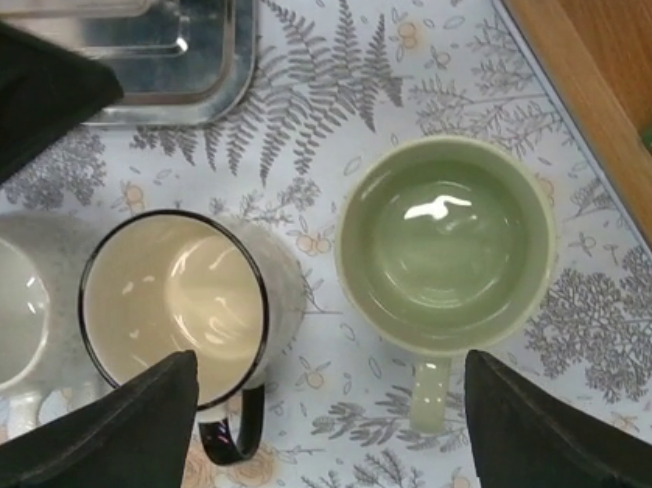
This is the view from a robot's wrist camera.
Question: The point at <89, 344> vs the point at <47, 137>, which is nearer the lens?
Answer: point at <47, 137>

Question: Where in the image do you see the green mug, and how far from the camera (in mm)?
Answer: <447, 238>, 321 mm

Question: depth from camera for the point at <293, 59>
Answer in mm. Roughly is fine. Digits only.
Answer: 341

